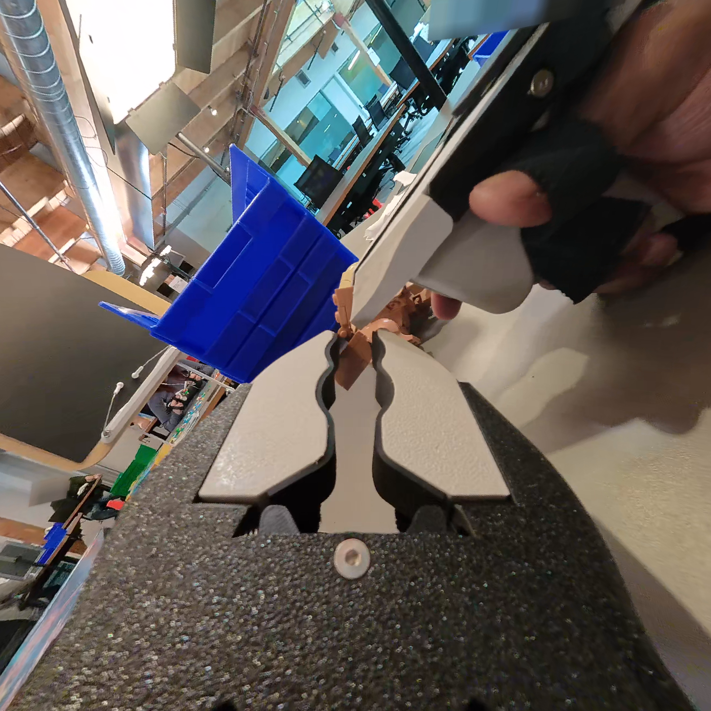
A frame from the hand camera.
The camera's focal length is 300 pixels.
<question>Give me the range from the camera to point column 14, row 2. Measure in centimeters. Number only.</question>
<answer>158.3</answer>
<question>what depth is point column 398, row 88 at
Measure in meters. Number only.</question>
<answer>4.453</answer>
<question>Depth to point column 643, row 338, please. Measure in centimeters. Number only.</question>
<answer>13.4</answer>
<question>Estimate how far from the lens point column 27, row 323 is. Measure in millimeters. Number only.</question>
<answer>535</answer>
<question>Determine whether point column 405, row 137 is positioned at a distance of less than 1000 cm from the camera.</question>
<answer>yes</answer>
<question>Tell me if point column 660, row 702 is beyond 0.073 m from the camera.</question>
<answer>no</answer>
